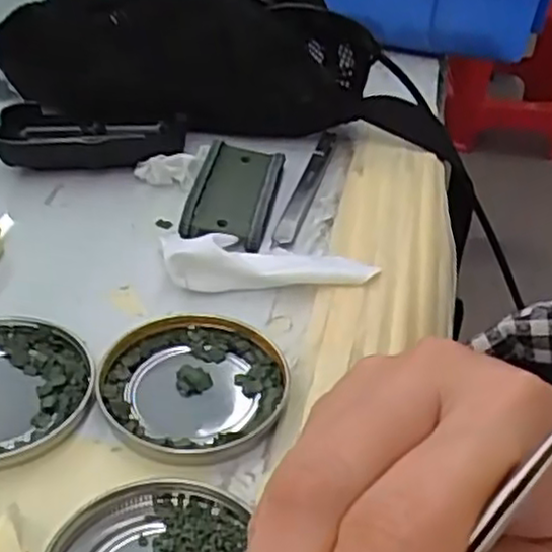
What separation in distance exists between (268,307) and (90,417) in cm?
10.9

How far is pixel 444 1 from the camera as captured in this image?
58.9 cm

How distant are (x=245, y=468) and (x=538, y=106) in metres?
2.254

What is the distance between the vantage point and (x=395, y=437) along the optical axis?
0.466 ft

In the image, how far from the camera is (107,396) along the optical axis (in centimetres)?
31.1

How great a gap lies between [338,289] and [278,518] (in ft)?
0.797

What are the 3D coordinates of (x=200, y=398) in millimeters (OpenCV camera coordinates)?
(-32, 52, 315)

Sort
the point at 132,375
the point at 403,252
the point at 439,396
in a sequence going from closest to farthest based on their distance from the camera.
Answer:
the point at 439,396 → the point at 132,375 → the point at 403,252

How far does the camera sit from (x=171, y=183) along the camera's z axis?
0.448 metres

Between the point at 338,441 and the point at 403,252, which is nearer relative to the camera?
the point at 338,441

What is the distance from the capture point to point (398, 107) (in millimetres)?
503

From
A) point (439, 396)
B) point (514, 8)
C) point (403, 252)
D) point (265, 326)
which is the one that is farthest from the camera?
point (514, 8)

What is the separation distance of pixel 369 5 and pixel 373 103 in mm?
131

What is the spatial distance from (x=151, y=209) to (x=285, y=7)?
0.150 meters

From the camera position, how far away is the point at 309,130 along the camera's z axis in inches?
19.91

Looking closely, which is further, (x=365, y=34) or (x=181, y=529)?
(x=365, y=34)

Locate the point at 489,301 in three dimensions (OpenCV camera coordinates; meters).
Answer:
(0.481, 0.057, 1.686)

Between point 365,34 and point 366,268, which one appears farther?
point 365,34

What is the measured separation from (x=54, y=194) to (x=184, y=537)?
0.791 feet

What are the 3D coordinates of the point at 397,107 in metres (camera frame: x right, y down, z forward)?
(0.081, -0.112, 0.503)

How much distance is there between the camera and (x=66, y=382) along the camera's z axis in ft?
1.031

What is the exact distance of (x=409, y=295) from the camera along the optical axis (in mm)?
376

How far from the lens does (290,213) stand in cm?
42.6
